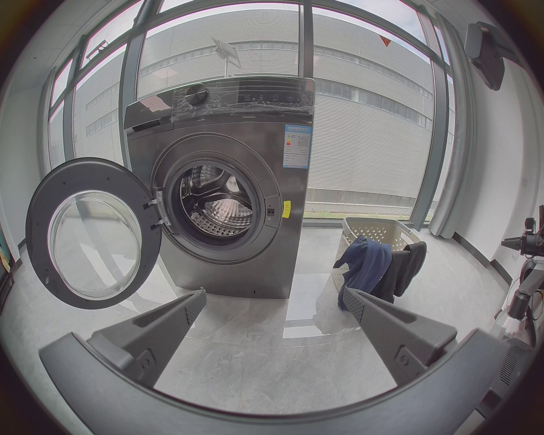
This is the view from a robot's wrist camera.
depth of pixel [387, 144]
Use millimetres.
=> 1021
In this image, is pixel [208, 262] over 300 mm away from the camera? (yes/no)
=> Yes
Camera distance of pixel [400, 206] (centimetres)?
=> 130.6
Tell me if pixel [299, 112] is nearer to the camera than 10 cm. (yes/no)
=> No
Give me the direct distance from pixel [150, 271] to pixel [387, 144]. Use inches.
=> 71.3
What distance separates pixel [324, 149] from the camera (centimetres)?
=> 107.5
